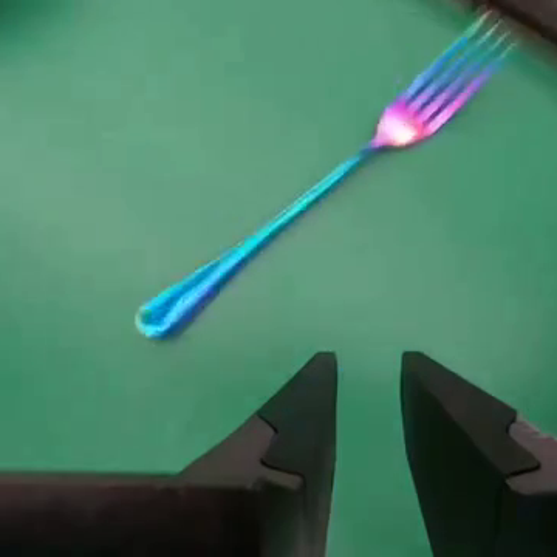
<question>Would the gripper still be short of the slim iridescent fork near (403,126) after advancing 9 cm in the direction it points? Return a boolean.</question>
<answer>True</answer>
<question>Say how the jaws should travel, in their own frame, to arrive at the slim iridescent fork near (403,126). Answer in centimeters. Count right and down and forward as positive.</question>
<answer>2.5, -4.2, 13.6</answer>
